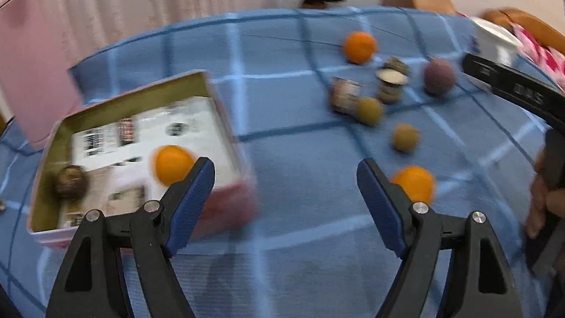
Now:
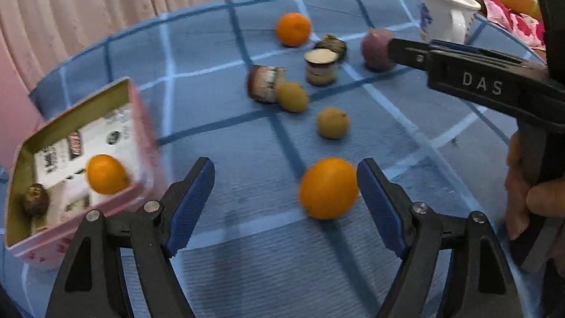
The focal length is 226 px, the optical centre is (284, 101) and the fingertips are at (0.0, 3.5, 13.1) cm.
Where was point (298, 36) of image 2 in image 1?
[363, 55]
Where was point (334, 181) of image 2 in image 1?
[415, 188]
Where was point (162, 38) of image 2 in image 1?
[230, 37]
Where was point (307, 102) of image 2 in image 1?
[380, 117]
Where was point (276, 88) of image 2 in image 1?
[358, 101]
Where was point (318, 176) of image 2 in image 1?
[403, 182]
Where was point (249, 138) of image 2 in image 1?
[328, 145]
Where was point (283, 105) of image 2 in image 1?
[361, 118]
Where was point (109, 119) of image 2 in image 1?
[171, 109]
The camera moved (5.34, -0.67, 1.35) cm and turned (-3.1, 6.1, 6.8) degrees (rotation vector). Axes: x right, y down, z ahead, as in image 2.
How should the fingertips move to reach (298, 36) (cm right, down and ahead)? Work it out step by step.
Same point in image 1: (363, 55)
Lens distortion: too large to triangulate
Estimated depth ≈ 29.5 cm
Right of the camera = (x - centre x) · depth / focal length = (298 - 284) · 29.5 / 226 = 1.8 cm
Down from the camera = (y - centre y) · depth / focal length = (36 - 101) · 29.5 / 226 = -8.5 cm
Offset = (right, down, depth) - fingertips = (1.8, -8.5, 29.5) - (0.0, 3.5, 13.1) = (1.8, -12.0, 16.4) cm
Between the fingers? no
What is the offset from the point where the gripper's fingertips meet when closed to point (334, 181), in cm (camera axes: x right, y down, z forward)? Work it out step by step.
Same point in image 1: (415, 188)
Lens distortion: too large to triangulate
Estimated depth ≈ 12.0 cm
Right of the camera ≈ 2.8 cm
Down from the camera ≈ 4.6 cm
Offset = (right, down, depth) - fingertips = (2.8, 4.6, 12.0) - (0.0, 3.5, 13.1) = (2.8, 1.1, -1.1) cm
Between the fingers? maybe
